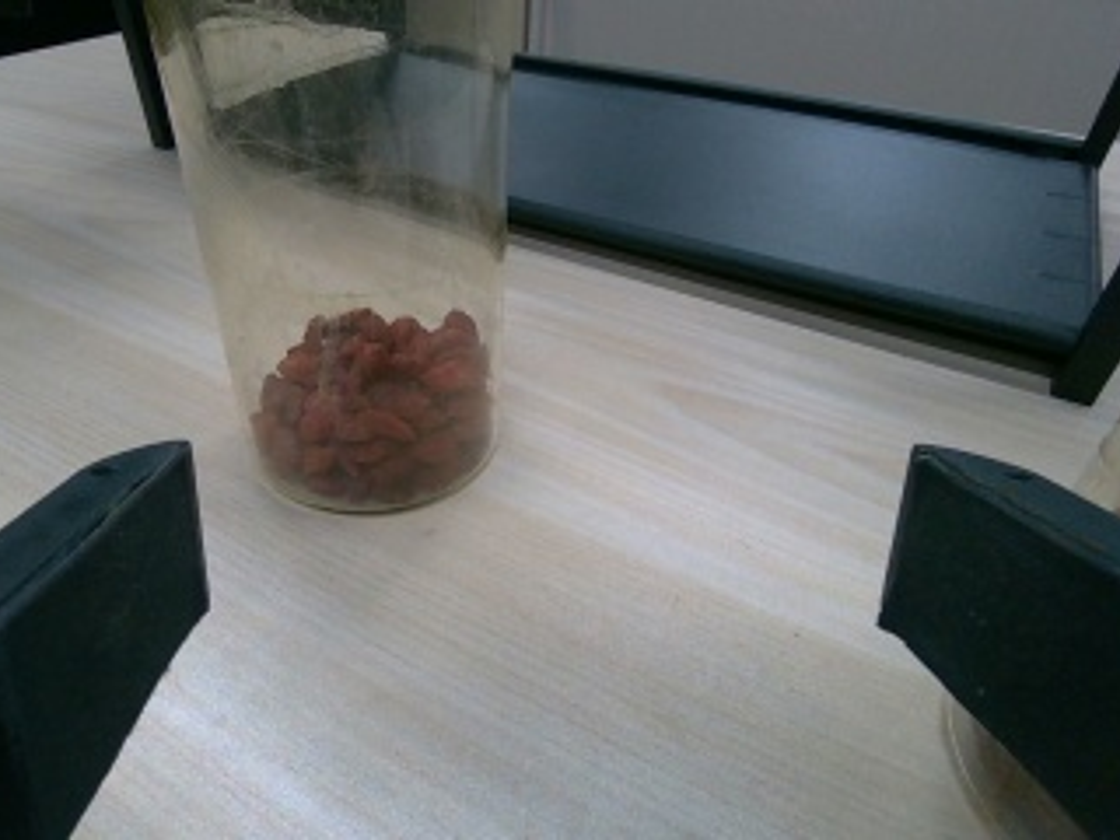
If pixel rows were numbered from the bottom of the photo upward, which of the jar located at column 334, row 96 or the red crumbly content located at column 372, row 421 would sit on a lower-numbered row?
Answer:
the red crumbly content
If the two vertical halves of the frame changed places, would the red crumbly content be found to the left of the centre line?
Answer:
no
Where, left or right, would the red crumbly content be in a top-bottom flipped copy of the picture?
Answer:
left
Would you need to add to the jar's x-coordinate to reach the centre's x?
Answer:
yes
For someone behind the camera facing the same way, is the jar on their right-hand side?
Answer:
no
